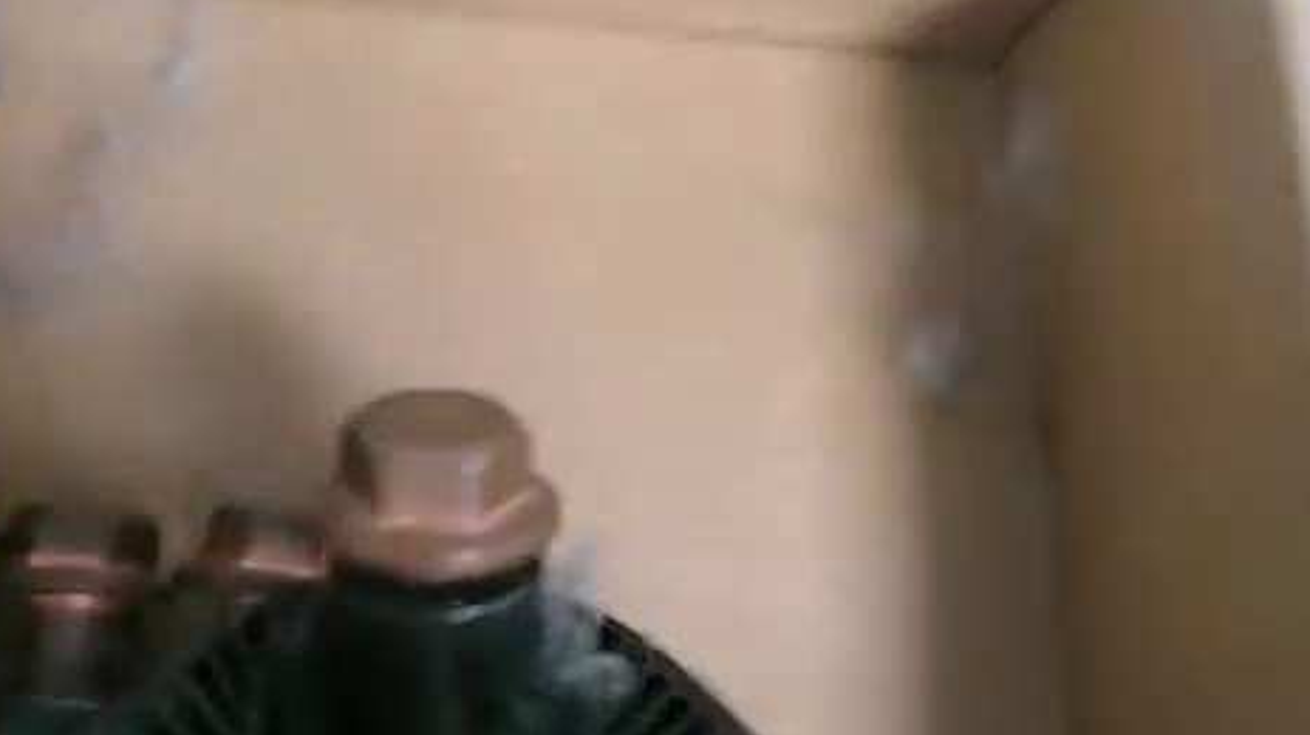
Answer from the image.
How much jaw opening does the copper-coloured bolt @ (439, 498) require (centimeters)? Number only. 1.8
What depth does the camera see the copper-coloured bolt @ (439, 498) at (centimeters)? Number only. 10.2
